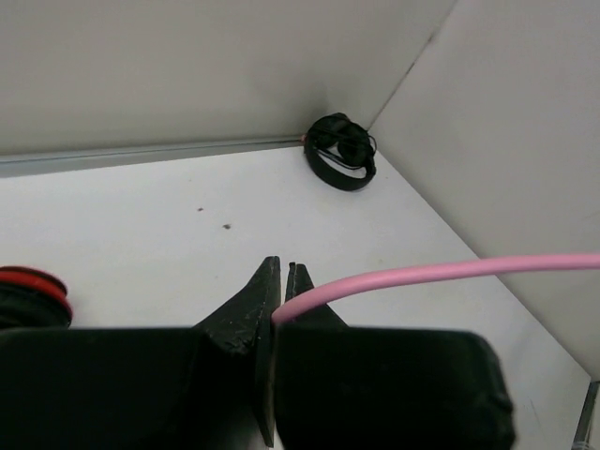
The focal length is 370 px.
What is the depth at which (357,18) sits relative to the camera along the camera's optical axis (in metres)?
0.626

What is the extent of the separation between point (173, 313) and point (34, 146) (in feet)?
0.964

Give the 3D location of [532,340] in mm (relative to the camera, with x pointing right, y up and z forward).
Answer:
(448, -217, 704)

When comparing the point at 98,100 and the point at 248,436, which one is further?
the point at 98,100

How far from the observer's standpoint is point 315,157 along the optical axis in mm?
728

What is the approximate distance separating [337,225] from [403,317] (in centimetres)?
19.3

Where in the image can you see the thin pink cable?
(422, 274)

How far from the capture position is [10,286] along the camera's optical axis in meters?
0.283

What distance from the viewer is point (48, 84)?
1.396ft

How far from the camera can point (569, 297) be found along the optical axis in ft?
2.353

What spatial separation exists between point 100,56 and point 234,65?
191 millimetres

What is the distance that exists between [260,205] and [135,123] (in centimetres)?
22.3

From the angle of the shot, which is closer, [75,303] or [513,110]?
[75,303]

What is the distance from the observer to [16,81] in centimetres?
40.4

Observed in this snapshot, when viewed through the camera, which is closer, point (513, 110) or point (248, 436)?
point (248, 436)

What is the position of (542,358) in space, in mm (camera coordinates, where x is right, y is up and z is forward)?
(454, -244, 682)

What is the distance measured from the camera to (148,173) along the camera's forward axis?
0.538m

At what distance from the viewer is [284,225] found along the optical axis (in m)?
0.599
